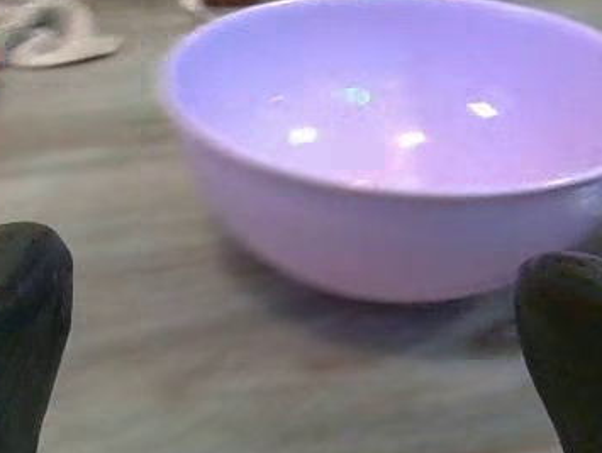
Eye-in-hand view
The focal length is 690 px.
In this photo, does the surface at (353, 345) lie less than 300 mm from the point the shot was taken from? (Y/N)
Y
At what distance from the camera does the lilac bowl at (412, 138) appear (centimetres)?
25.0 cm
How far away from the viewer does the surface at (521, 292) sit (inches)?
4.1 in
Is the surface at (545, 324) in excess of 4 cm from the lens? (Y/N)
Y
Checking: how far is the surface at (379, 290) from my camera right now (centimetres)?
17.9 cm
